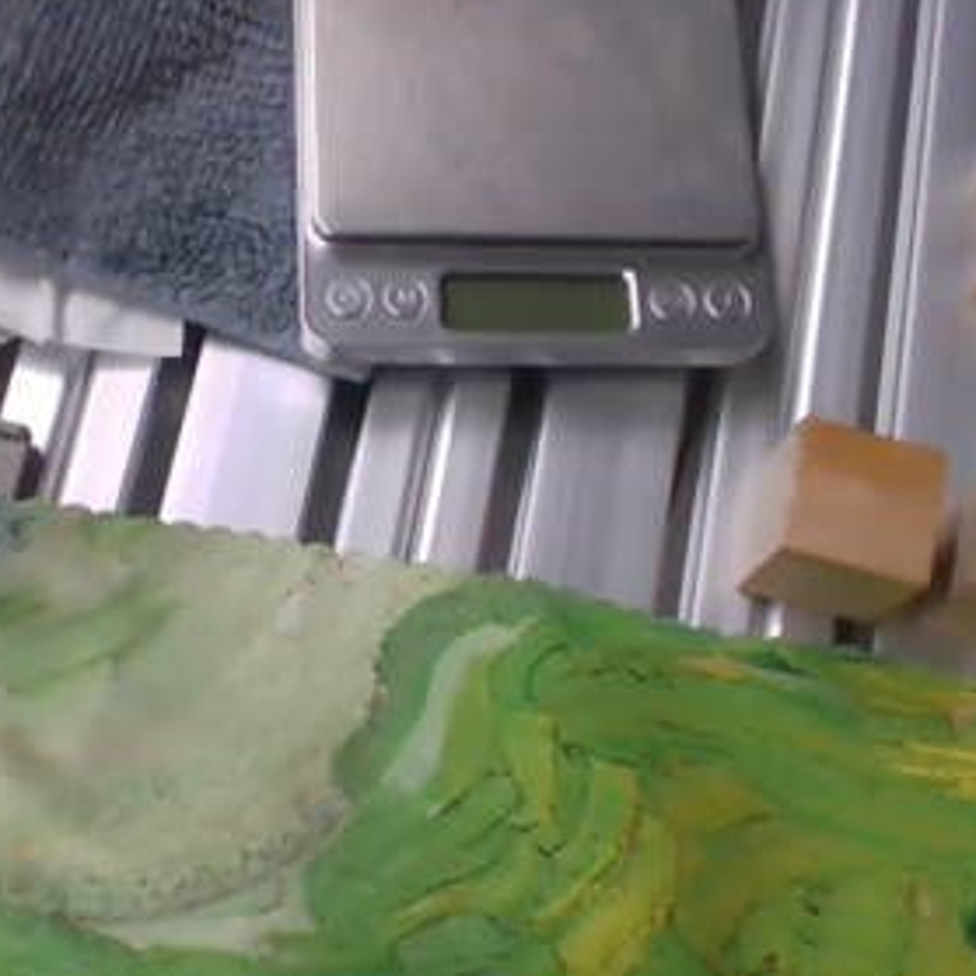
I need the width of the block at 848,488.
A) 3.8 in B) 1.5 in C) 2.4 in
B)

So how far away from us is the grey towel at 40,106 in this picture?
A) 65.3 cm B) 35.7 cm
B)

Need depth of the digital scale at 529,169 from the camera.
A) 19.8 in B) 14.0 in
B)

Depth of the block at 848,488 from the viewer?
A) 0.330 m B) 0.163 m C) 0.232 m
A)

